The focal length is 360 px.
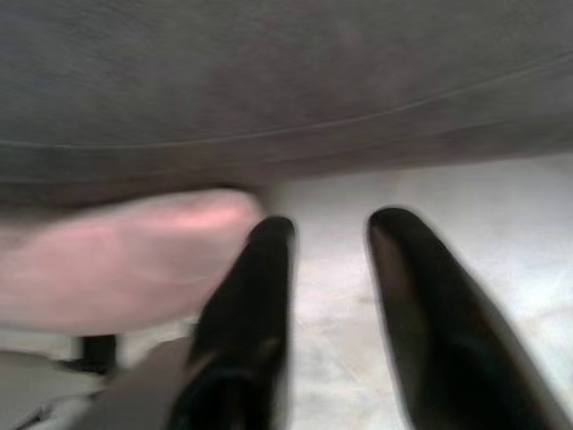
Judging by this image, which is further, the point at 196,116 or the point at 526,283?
the point at 526,283

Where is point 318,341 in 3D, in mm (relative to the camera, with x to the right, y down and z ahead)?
(55, 232, 618)

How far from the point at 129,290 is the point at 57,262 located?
7.2 cm

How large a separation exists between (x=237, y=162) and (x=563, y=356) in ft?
2.17

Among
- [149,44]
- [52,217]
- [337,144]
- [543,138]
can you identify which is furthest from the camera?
[52,217]

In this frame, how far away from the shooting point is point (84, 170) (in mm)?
274

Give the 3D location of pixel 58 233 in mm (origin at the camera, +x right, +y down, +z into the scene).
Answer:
(-222, 26, 351)

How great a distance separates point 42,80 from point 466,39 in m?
0.27

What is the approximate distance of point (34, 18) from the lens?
21.6 centimetres

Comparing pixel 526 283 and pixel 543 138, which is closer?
pixel 543 138

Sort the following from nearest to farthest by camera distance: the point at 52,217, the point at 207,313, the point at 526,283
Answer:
the point at 207,313
the point at 52,217
the point at 526,283

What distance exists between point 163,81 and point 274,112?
0.07m

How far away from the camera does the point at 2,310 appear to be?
0.37 metres

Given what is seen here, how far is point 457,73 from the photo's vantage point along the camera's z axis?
9.30 inches

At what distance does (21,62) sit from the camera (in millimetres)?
223

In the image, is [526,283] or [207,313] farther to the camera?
[526,283]

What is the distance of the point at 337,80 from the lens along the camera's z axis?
0.759 feet

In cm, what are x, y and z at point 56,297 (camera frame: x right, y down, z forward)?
(-23.5, 9.4, 36.8)

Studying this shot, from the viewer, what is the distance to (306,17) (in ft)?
0.70

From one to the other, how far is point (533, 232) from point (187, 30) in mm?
640

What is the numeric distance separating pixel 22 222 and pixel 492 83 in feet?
1.45

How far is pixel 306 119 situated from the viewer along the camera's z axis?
25.0cm

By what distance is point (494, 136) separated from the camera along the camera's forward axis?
0.30 meters
